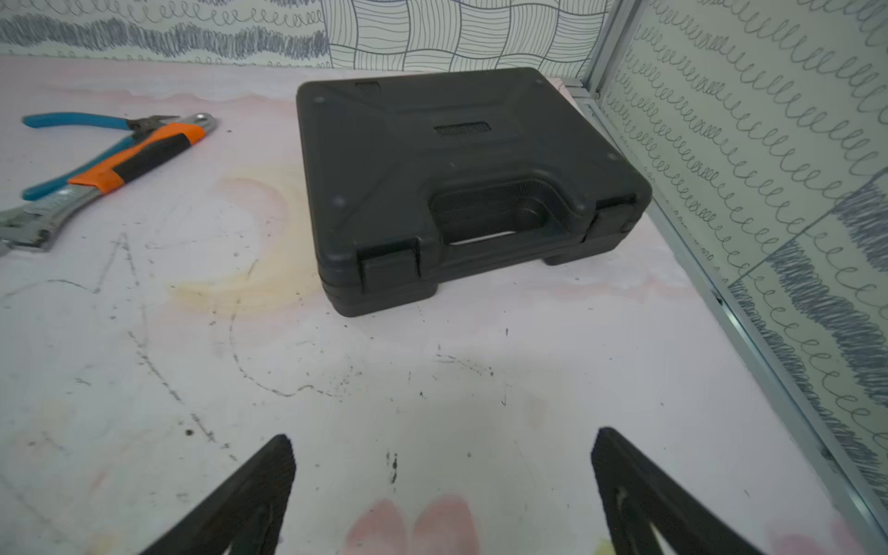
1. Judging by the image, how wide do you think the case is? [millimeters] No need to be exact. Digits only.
220
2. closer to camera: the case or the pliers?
case
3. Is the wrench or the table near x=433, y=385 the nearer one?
table
